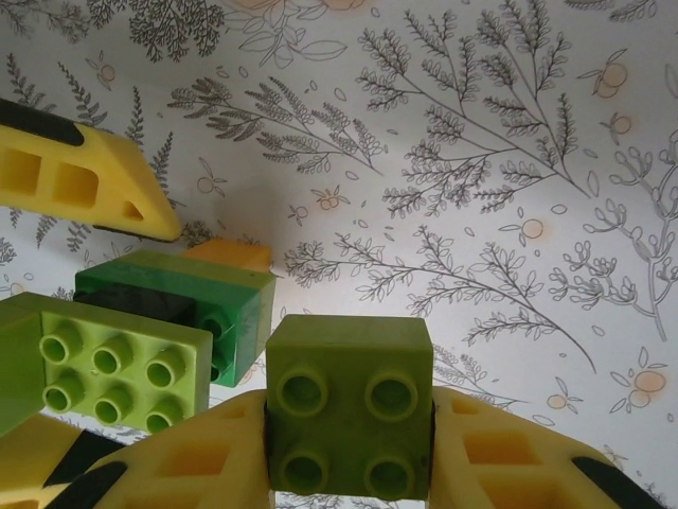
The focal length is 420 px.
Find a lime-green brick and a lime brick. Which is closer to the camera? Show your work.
Lime-green brick: pixel (350, 379), depth ≈ 7.7 cm
Lime brick: pixel (22, 370), depth ≈ 11.2 cm
Depths: 7.7 < 11.2
Answer: lime-green brick
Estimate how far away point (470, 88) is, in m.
0.179
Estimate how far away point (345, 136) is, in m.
0.193
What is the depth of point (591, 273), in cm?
18.8
